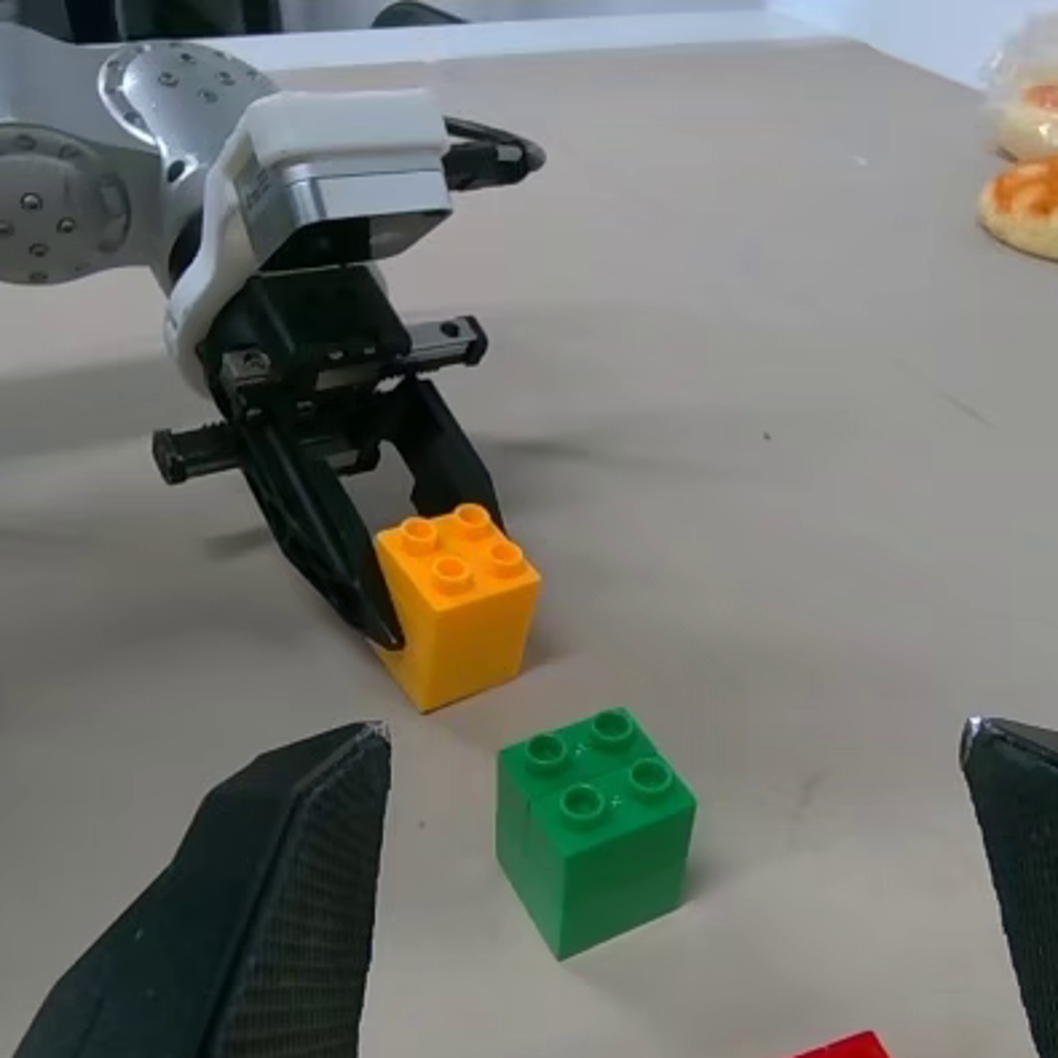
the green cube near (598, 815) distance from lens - 204 millimeters
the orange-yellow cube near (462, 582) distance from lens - 254 millimeters
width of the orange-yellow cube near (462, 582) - 36 millimeters
